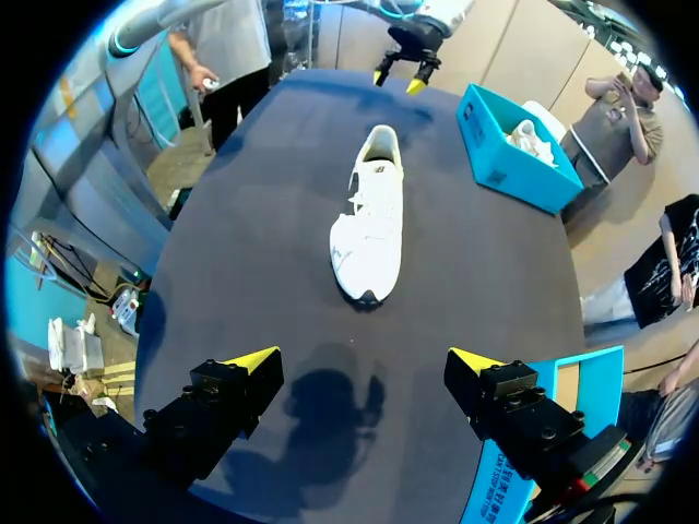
Distance of point [427, 212] from the lens in centimeters?
Answer:
About 42.3 centimetres
Find the depth of point [249, 218]. Give it in centimeters.
Answer:
About 37.4 centimetres
How much further from the camera does point [445, 206] appear to be than point [193, 248] in centimeters?
Answer:
About 9.7 centimetres
